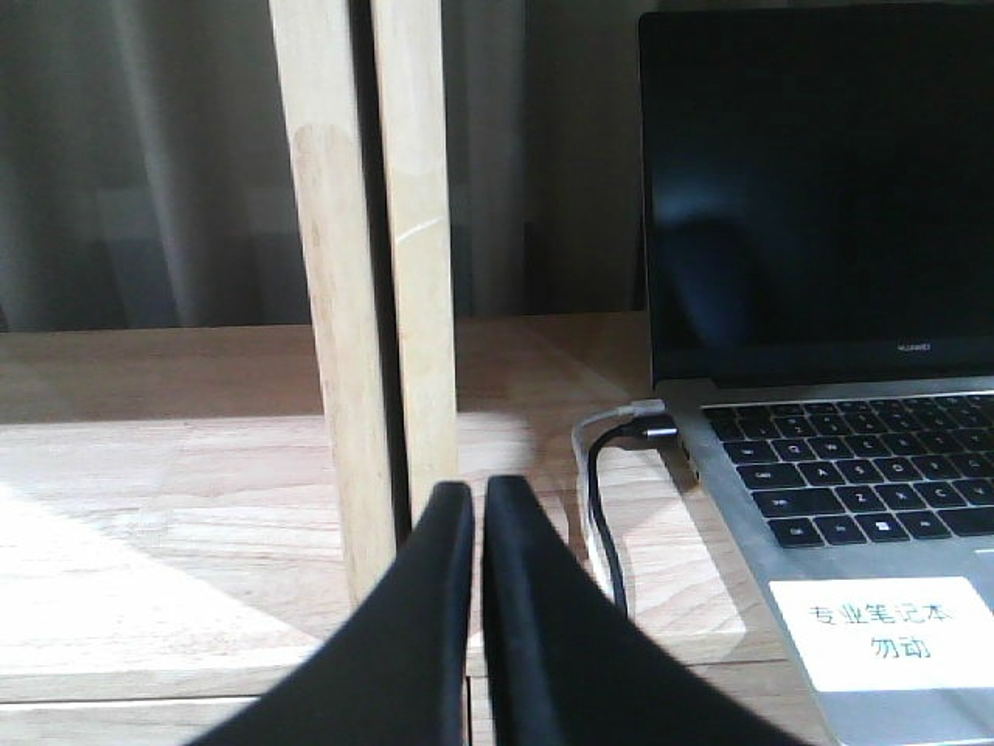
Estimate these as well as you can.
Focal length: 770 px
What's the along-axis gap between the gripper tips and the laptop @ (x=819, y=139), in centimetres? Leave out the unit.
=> 35
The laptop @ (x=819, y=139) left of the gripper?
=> no
